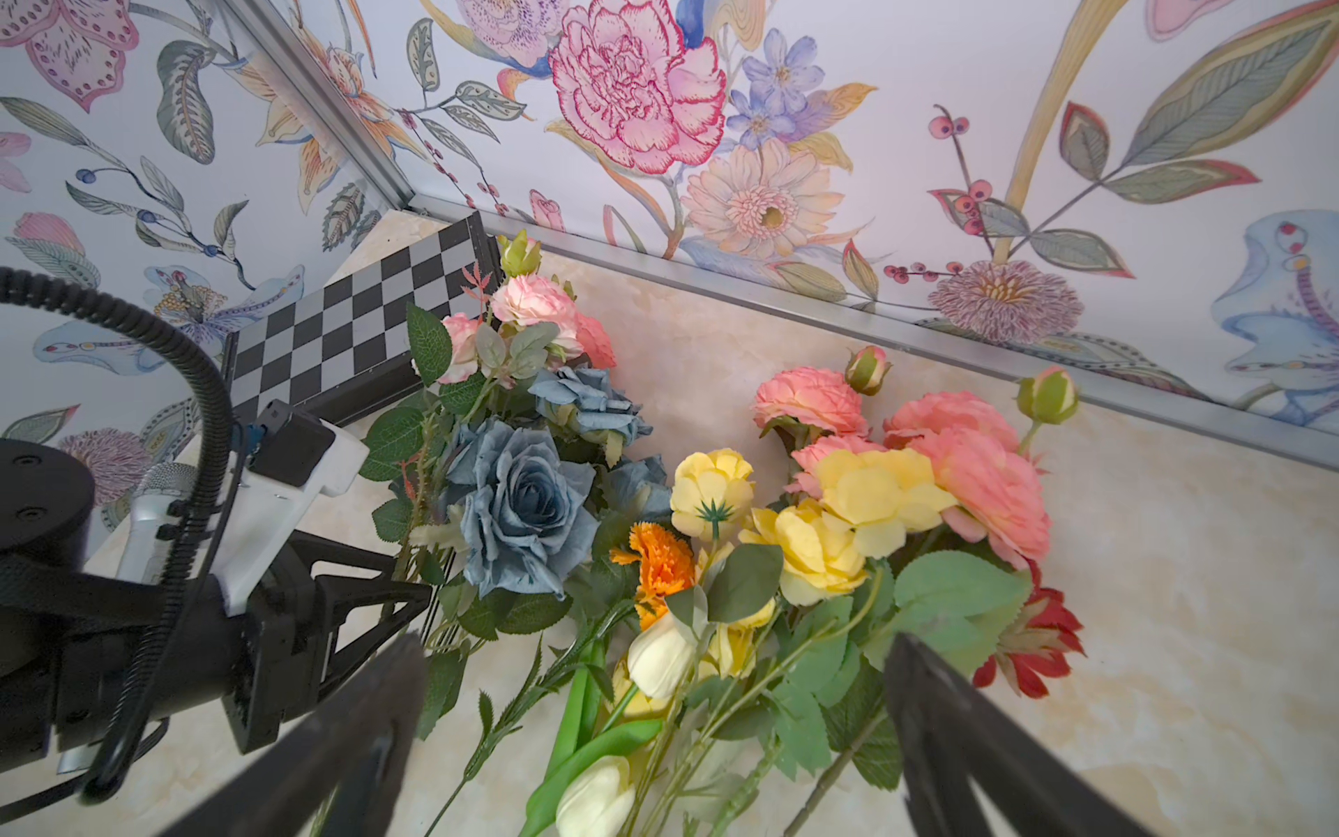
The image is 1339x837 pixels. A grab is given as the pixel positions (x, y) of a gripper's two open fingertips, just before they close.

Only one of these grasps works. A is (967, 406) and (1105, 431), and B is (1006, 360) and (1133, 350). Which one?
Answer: A

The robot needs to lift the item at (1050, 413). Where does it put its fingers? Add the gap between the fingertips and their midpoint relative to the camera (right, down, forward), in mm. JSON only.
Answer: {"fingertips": [[990, 418], [1080, 418]], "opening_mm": 48, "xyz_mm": [236, 10, 289]}

